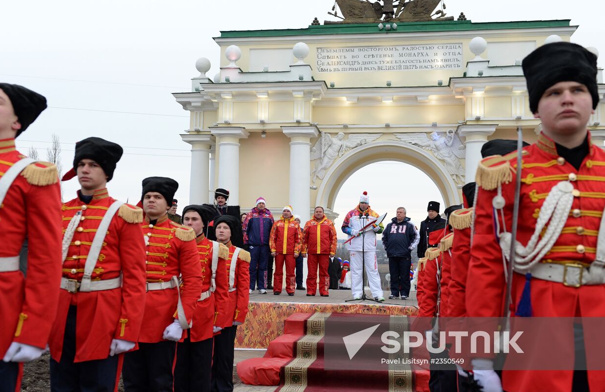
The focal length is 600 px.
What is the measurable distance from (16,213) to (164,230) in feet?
7.07

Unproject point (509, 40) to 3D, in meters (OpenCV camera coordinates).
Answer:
(6.17, -4.64, 17.84)

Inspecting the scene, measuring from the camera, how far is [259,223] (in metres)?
13.4

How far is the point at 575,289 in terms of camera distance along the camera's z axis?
90.3 inches

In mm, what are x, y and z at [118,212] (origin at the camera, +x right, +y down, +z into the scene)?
(-1194, 105, 3861)

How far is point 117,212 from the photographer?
3.87m

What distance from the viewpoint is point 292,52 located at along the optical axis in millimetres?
18464

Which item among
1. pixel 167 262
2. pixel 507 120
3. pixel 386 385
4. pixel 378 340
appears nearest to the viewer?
pixel 167 262

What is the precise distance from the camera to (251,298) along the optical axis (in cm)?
1155

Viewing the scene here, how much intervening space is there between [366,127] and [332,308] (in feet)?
27.0

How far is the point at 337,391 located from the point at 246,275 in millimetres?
2049

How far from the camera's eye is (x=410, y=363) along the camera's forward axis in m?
8.34

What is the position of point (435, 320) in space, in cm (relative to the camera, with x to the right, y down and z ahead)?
(126, 118, 567)

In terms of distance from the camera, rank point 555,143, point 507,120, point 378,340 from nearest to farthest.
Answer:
1. point 555,143
2. point 378,340
3. point 507,120

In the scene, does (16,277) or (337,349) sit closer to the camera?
(16,277)

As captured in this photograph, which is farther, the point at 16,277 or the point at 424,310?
the point at 424,310

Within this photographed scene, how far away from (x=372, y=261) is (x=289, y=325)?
2.90 meters

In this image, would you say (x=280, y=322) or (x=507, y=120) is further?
(x=507, y=120)

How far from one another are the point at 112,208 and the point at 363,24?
52.1 feet

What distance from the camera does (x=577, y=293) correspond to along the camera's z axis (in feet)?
7.49

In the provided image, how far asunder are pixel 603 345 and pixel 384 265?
36.5 meters

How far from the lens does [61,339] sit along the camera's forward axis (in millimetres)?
3589

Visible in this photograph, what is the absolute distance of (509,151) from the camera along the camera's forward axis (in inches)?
145
